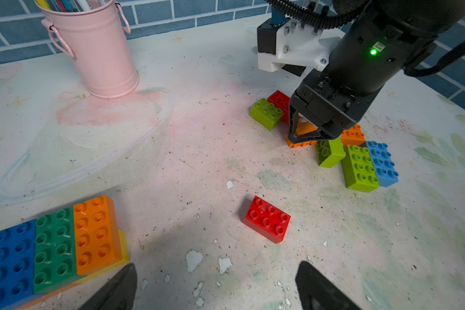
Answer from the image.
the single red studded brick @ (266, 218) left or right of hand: right
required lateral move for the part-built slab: left
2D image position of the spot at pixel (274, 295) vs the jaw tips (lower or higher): lower
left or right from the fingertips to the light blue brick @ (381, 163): right
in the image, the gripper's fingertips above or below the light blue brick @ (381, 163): below
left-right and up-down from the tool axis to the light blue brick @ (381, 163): right by 0.239 m / down by 0.022 m
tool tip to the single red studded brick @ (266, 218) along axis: 0.090 m
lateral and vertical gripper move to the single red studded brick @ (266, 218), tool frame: right by 0.057 m / down by 0.054 m
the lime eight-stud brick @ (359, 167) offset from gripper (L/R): right by 0.203 m
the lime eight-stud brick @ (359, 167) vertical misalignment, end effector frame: down by 0.025 m
